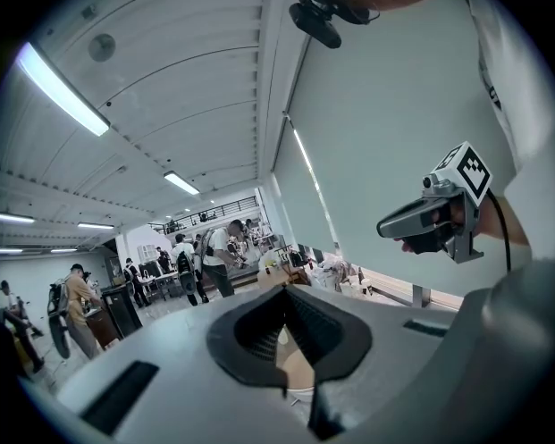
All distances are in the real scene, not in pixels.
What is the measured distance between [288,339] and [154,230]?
266.12 inches

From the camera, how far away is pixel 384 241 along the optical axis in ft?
2.617

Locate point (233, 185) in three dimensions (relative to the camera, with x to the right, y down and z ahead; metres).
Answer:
(-1.402, -1.169, 4.101)

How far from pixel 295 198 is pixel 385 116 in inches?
73.02

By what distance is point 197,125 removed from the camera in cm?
149.0

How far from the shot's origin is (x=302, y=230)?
2460mm

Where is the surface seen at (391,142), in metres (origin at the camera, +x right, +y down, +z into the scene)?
(0.629, -0.436, 0.534)

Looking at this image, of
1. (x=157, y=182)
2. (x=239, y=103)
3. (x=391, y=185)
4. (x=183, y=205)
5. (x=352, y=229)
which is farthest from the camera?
(x=183, y=205)

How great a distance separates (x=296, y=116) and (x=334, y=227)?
4.558 feet

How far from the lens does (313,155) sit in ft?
4.440

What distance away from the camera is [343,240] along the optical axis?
1299 millimetres

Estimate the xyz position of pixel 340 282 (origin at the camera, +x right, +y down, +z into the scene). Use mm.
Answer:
(609, 591, 1165)

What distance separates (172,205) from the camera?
12.326 feet

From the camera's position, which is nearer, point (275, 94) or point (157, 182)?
point (275, 94)

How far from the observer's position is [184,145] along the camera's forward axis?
1.755 m

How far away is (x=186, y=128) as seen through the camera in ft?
4.757

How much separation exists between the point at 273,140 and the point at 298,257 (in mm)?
2033

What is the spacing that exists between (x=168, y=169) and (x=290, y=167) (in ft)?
7.828

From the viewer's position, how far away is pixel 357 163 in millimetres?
832

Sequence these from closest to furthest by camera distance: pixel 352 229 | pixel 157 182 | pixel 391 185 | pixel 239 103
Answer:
pixel 391 185, pixel 352 229, pixel 239 103, pixel 157 182

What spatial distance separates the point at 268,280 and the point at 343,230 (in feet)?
4.992

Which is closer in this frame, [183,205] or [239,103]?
[239,103]

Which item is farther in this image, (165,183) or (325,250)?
(165,183)
